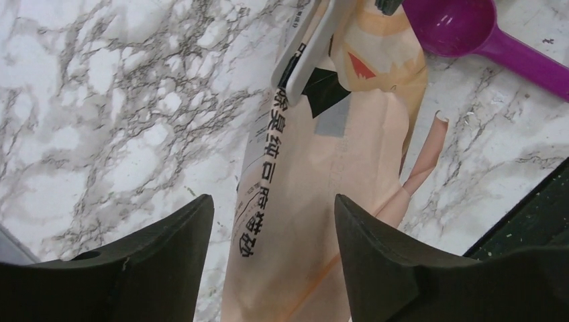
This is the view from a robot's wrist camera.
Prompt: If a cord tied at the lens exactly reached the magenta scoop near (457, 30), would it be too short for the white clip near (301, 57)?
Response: no

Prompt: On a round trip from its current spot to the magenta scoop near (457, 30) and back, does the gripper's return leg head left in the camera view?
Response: yes

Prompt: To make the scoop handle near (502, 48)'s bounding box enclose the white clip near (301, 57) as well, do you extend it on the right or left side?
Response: left

